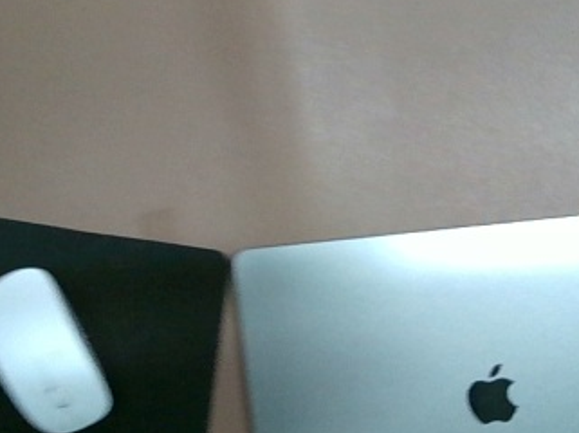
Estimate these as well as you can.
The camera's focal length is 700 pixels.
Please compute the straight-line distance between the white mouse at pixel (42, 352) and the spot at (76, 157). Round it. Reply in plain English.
Approximately 13 cm.

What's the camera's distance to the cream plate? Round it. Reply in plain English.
The camera can't see the cream plate from here.

